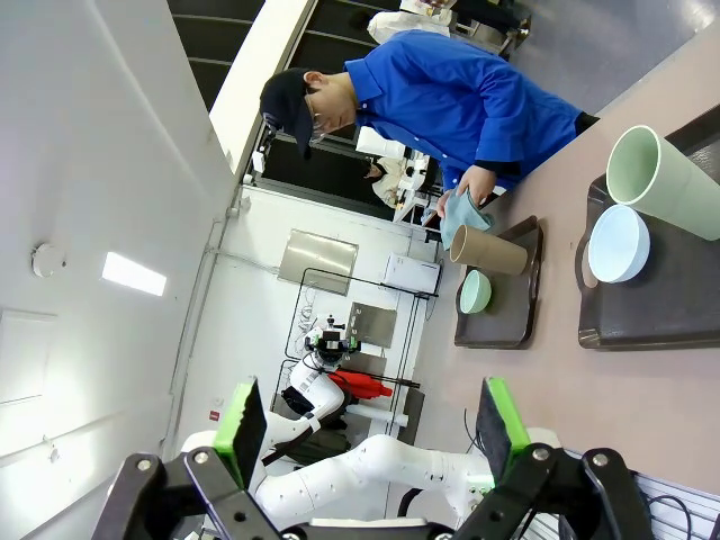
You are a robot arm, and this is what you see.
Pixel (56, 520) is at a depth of 63.8 inches.
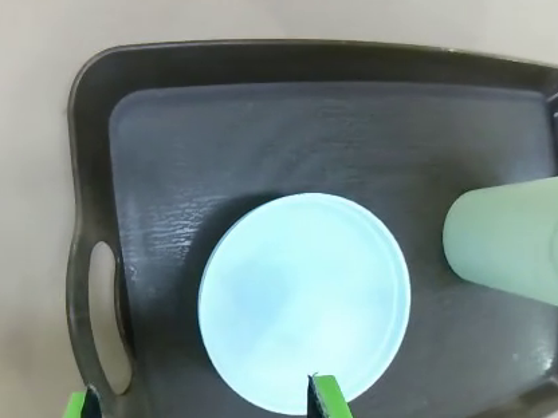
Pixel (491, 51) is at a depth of 13.9 inches.
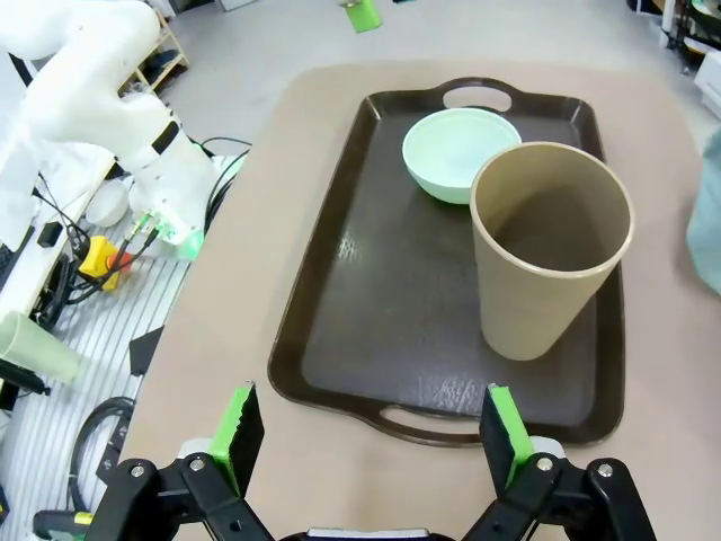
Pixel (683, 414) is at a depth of 9.9 inches.
